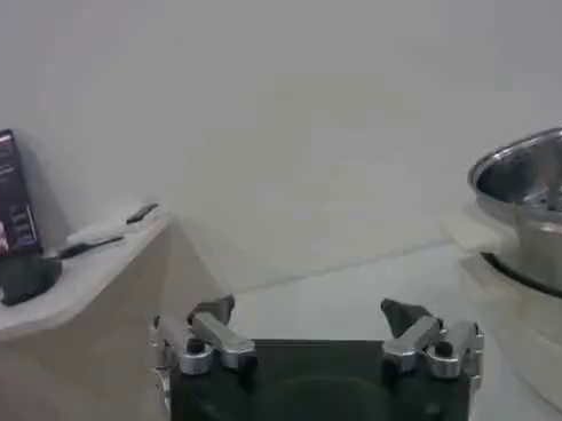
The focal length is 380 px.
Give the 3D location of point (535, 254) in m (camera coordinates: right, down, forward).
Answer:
(0.207, 0.036, 0.299)

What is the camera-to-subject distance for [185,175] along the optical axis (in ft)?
2.465

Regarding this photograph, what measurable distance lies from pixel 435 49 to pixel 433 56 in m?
0.011

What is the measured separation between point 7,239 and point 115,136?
298 millimetres

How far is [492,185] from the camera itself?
16.98 inches

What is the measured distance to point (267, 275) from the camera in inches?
30.97

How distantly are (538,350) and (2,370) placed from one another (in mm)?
1074

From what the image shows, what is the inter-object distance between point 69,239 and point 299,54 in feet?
1.816

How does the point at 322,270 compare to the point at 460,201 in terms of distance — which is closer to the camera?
the point at 460,201

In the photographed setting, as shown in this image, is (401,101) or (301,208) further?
(301,208)

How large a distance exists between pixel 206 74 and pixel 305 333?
0.484 m

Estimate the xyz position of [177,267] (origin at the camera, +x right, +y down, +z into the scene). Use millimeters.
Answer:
(-218, 120, 808)

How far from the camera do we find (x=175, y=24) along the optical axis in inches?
26.56

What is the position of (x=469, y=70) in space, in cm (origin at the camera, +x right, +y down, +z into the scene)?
(32.2, -23.9, 63.2)

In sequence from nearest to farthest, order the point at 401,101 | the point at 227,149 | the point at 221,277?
the point at 401,101
the point at 227,149
the point at 221,277

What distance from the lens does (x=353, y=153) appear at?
2.290 ft

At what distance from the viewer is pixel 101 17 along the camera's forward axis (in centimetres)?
68.8

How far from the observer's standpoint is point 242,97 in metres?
0.695

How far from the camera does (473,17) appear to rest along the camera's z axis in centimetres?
60.8

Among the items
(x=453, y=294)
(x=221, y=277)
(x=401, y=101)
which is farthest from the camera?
(x=221, y=277)

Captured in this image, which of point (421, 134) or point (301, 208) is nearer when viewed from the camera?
point (421, 134)

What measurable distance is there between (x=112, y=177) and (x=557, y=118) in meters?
0.834

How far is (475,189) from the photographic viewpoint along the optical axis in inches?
14.62
